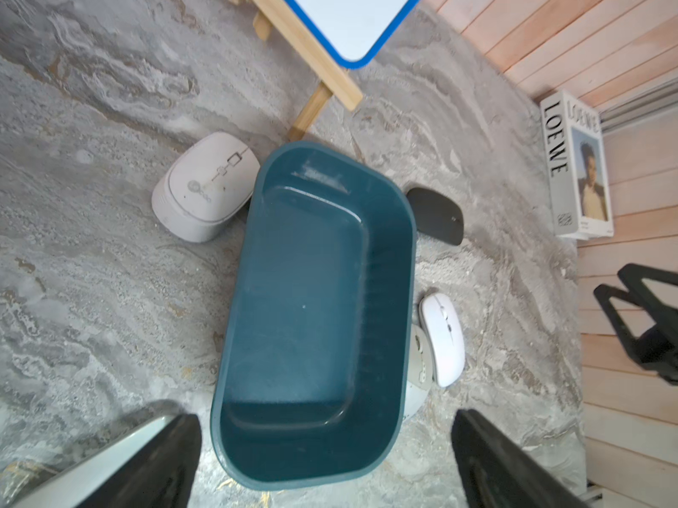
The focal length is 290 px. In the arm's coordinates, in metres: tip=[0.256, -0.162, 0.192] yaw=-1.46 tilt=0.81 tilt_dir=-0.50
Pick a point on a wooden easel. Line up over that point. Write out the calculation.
Wooden easel: pixel (298, 37)
Where the gripper would land: (222, 352)
Gap right in the picture ≈ 0.022 m
Gap up in the picture ≈ 0.220 m
Picture right, in the arm's axes = (cos(yaw), sin(yaw)) = (cos(-1.46), sin(-1.46)) = (0.111, -0.994)
Picture up, in the arm's axes = (-sin(yaw), cos(yaw)) = (0.994, 0.111)
Move = gap right × picture right + gap up × picture up = 0.022 × (0.111, -0.994) + 0.220 × (0.994, 0.111) = (0.221, 0.003) m
Goal = tip + move = (0.256, -0.162) + (0.221, 0.003) = (0.477, -0.159) m
Length of the move = √(0.221² + 0.003²) = 0.221 m
Lined up to begin with (within 0.02 m)? 0.221 ≥ 0.02, so no
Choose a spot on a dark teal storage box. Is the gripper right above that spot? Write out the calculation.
Dark teal storage box: pixel (309, 390)
Where the gripper would land: (222, 352)
Gap right in the picture ≈ 0.082 m
Gap up in the picture ≈ -0.039 m
Picture right, in the arm's axes = (cos(yaw), sin(yaw)) = (cos(-1.46), sin(-1.46)) = (0.111, -0.994)
Picture up, in the arm's axes = (-sin(yaw), cos(yaw)) = (0.994, 0.111)
Move = gap right × picture right + gap up × picture up = 0.082 × (0.111, -0.994) + (-0.039) × (0.994, 0.111) = (-0.030, -0.086) m
Goal = tip + move = (0.256, -0.162) + (-0.030, -0.086) = (0.226, -0.248) m
Length of the move = √((-0.030)² + (-0.086)²) = 0.091 m
Lined up (within 0.02 m)? 0.091 ≥ 0.02, so no
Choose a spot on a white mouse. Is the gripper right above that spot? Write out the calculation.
White mouse: pixel (437, 311)
Where the gripper would land: (222, 352)
Gap right in the picture ≈ 0.248 m
Gap up in the picture ≈ 0.031 m
Picture right, in the arm's axes = (cos(yaw), sin(yaw)) = (cos(-1.46), sin(-1.46)) = (0.111, -0.994)
Picture up, in the arm's axes = (-sin(yaw), cos(yaw)) = (0.994, 0.111)
Move = gap right × picture right + gap up × picture up = 0.248 × (0.111, -0.994) + 0.031 × (0.994, 0.111) = (0.058, -0.243) m
Goal = tip + move = (0.256, -0.162) + (0.058, -0.243) = (0.314, -0.405) m
Length of the move = √(0.058² + (-0.243)²) = 0.250 m
Lined up (within 0.02 m)? 0.250 ≥ 0.02, so no
